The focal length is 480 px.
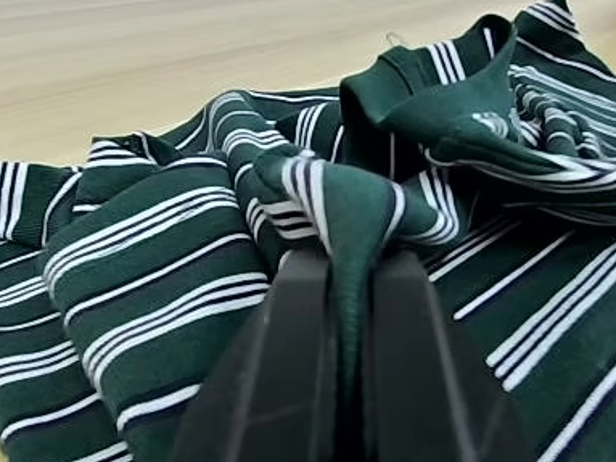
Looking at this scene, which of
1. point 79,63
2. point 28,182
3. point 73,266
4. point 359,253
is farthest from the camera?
point 79,63

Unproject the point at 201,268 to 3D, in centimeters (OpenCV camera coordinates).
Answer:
(-2.5, 0.9, 11.8)

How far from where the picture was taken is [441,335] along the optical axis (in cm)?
6.8

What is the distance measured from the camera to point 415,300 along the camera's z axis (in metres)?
0.074

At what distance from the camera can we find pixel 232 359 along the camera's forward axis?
0.068 m

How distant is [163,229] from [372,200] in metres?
0.060

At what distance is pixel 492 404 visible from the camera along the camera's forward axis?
0.061 m

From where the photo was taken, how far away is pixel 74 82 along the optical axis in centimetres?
34.1

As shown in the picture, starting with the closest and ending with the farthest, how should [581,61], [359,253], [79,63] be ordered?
[359,253] → [581,61] → [79,63]

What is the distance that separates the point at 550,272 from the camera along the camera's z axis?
0.138 m

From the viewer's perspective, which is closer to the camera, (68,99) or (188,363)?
(188,363)

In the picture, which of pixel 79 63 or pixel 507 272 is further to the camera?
pixel 79 63

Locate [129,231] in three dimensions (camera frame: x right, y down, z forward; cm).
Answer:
(-4.6, 0.0, 12.8)

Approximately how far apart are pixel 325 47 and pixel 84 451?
1.196 feet

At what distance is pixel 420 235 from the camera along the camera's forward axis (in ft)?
0.372

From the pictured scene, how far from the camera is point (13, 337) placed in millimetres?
138

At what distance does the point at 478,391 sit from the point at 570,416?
57mm

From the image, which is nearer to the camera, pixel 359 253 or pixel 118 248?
pixel 359 253

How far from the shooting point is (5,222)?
166 mm

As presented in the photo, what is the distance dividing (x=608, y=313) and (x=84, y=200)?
0.160 metres

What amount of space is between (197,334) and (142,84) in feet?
0.909

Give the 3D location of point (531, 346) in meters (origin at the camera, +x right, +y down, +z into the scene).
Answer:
(0.055, 0.028, 0.119)

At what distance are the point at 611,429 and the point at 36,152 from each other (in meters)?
0.266
